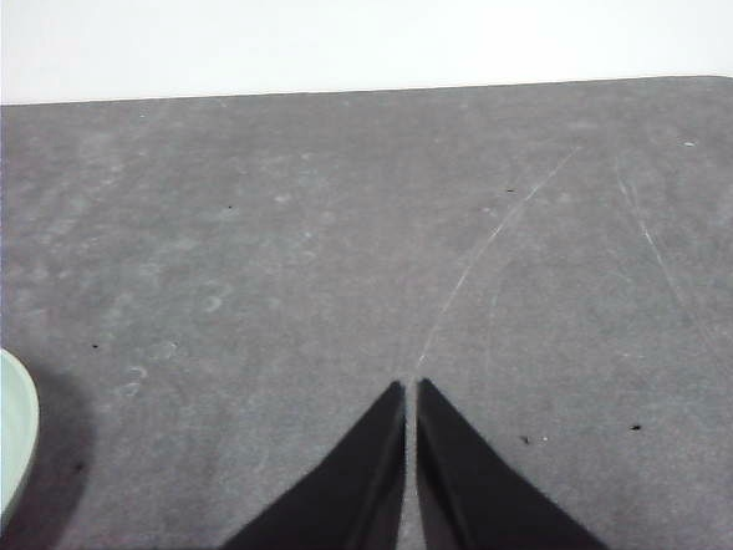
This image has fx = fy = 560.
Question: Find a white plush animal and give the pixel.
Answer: not visible

